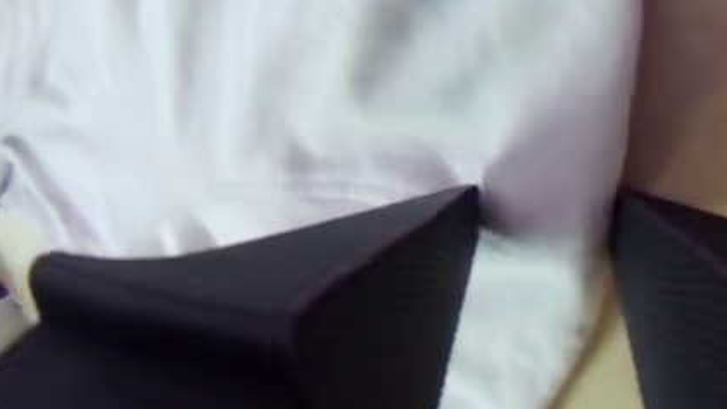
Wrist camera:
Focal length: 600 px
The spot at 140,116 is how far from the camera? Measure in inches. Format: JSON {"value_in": 7.5}
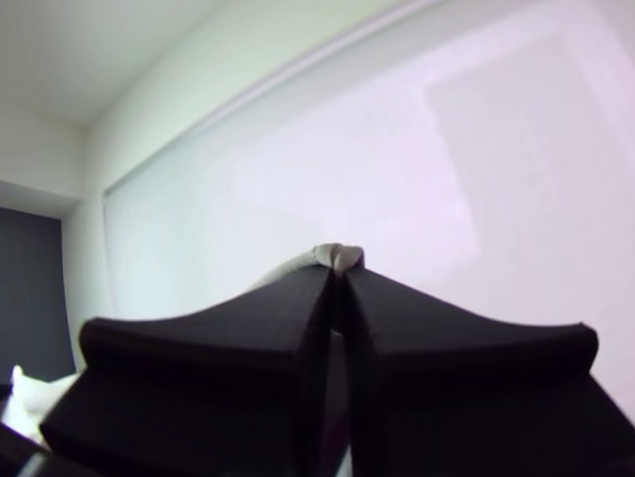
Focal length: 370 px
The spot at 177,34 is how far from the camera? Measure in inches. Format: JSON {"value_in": 43.4}
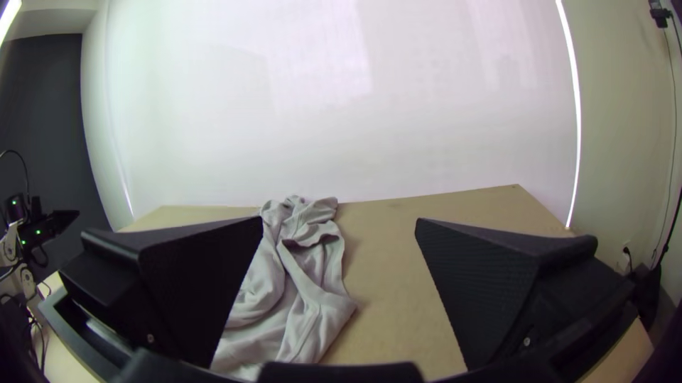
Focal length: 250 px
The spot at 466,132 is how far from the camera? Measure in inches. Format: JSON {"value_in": 20.5}
